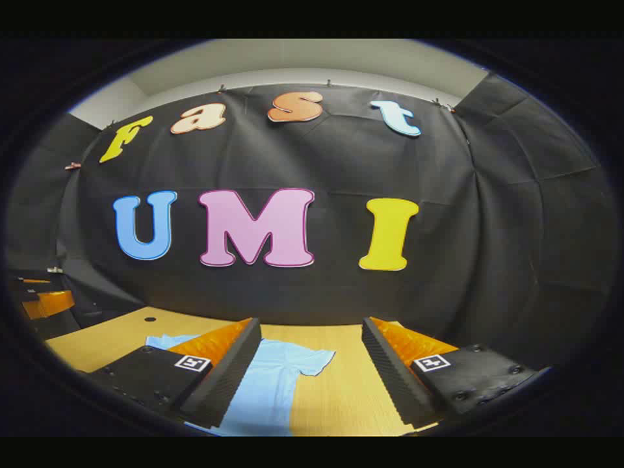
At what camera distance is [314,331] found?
657 millimetres

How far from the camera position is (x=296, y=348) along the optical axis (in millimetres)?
522

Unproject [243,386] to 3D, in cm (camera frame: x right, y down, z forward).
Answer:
(-16.3, 40.0, 29.2)

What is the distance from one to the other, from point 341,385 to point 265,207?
1.948 feet

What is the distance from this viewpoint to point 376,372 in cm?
36.3

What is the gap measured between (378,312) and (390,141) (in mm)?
713

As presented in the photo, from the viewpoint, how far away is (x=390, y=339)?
0.323ft

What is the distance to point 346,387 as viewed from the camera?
1.027 ft

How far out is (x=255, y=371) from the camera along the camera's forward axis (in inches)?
14.67

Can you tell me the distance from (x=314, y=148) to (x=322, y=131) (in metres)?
0.079

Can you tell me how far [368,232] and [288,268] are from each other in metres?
0.286

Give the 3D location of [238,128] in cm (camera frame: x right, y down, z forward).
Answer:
(-24.1, -41.1, 52.6)

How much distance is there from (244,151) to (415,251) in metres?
0.688

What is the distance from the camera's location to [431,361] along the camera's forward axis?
5.8 cm

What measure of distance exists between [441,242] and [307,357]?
640 mm

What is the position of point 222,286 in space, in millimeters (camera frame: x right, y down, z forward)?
(-310, 202, 608)

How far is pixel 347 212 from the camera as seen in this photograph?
0.595m

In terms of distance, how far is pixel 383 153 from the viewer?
56.8cm
